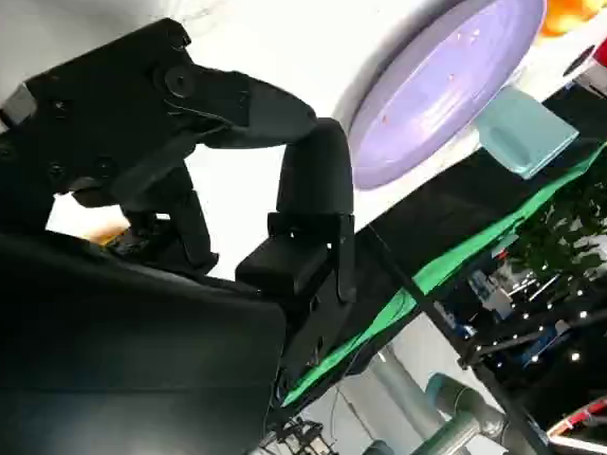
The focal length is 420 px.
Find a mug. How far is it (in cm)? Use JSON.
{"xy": [526, 132], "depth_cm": 47.6}
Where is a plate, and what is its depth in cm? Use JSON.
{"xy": [452, 86], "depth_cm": 36.5}
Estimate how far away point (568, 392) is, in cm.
463.1
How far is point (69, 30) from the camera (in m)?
0.136
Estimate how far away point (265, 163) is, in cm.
28.2
